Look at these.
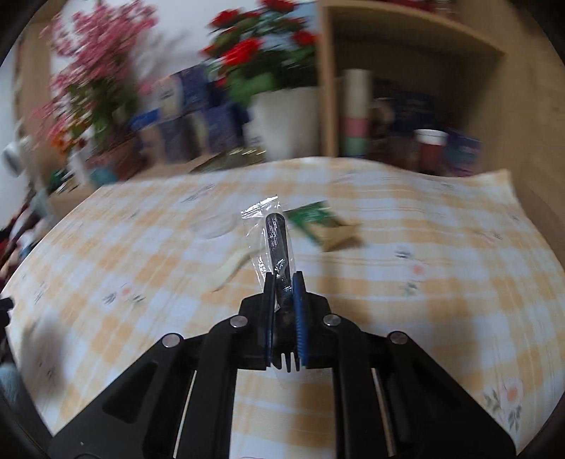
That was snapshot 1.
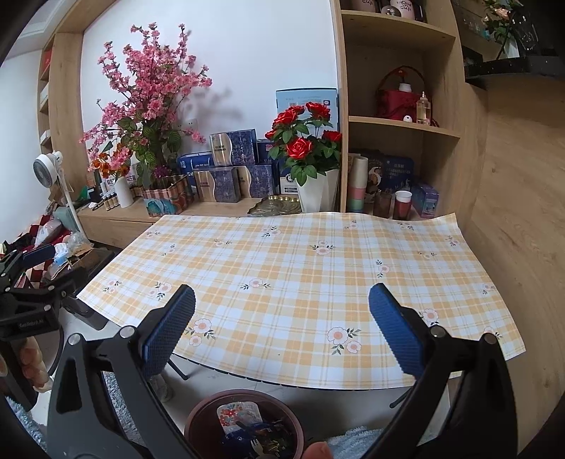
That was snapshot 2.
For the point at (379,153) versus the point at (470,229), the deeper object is the point at (379,153).
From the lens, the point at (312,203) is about 79.3 centimeters away.
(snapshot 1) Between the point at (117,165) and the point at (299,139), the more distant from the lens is the point at (117,165).
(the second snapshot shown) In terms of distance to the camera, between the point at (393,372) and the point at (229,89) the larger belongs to the point at (229,89).
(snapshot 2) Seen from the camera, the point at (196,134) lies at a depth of 98.4 centimeters.
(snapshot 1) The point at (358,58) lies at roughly 51.2 centimeters from the camera.
